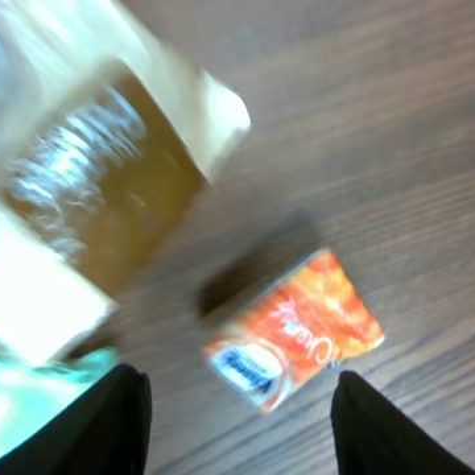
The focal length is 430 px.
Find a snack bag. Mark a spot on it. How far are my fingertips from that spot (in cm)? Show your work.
Where the fingertips would meet: pixel (233, 390), depth ≈ 9.5 cm
Snack bag: pixel (302, 327), depth ≈ 19.3 cm
Forward = object depth − fingertip depth = 19.3 − 9.5 = 9.8 cm
Right of the fingertips ≈ 3.0 cm
Down from the fingertips ≈ 0.6 cm
Distance = √(forward² + right² + down²) = √(9.8² + 3.0² + 0.6²) = 10.3 cm
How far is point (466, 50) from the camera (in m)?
0.20
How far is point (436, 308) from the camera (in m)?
0.22
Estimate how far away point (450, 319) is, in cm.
22.5
